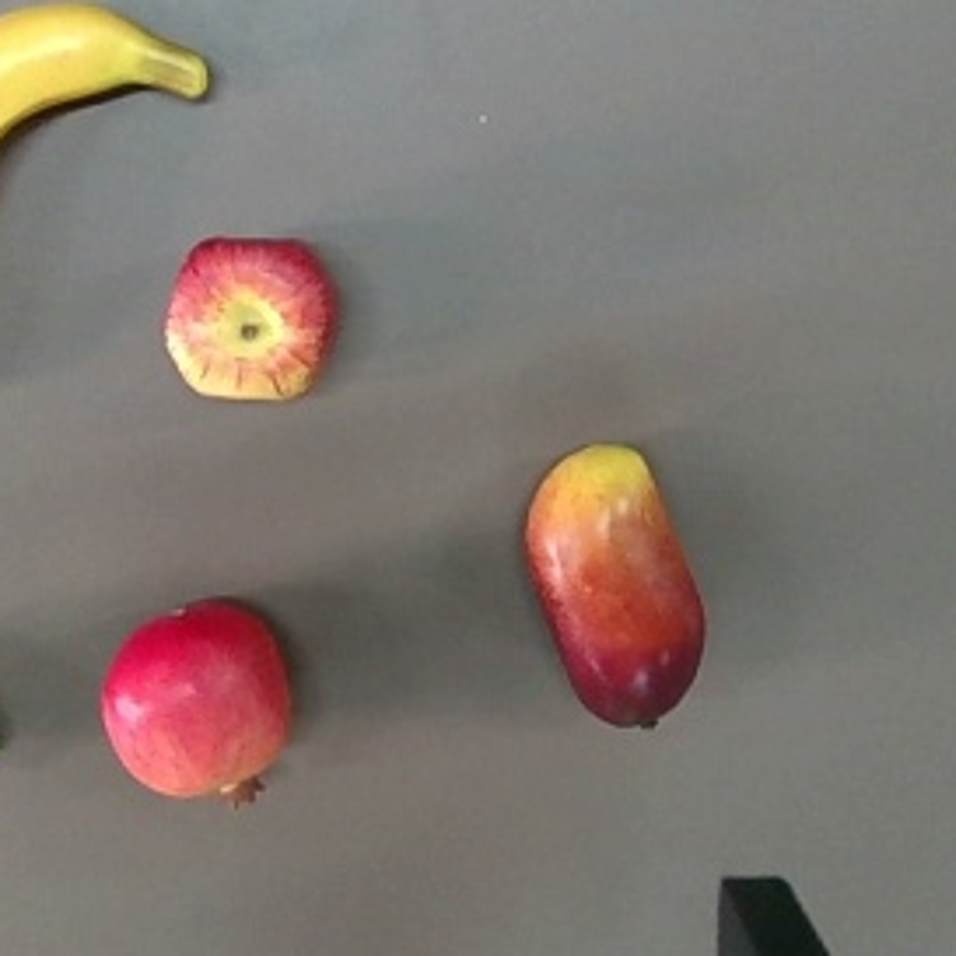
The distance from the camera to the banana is 51.2 centimetres.
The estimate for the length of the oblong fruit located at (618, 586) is 11.4 centimetres.
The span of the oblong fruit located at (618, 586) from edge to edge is 6.1 centimetres.
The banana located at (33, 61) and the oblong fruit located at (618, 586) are 30.5 centimetres apart.
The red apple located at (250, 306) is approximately 6.2 centimetres in width.
